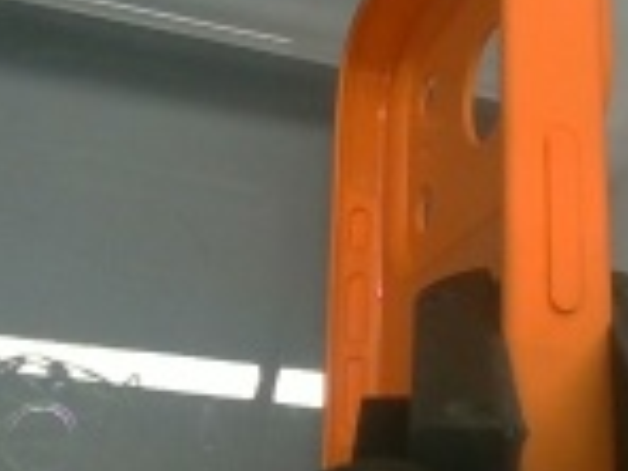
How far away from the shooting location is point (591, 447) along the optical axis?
81mm

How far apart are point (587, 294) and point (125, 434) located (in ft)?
0.338

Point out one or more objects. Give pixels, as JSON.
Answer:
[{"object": "orange phone case", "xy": [494, 116]}]

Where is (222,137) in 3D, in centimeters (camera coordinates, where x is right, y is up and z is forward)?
(-1.7, 1.9, 18.6)

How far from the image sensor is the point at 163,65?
0.628 ft

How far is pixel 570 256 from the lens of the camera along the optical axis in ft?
0.288

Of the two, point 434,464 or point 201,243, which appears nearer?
point 434,464

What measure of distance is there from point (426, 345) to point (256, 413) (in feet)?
0.278

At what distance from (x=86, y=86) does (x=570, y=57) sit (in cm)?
11.8

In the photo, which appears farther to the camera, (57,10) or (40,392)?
(57,10)

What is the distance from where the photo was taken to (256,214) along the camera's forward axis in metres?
0.180

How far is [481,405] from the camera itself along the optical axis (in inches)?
2.97

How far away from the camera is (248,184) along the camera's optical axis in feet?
0.598

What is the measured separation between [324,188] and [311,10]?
0.040m

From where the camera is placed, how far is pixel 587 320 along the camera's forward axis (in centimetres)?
8.6

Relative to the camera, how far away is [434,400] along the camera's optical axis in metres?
0.077

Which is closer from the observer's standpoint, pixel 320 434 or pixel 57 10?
pixel 320 434

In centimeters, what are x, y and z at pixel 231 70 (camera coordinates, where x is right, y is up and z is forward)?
(-1.5, 3.3, 19.1)
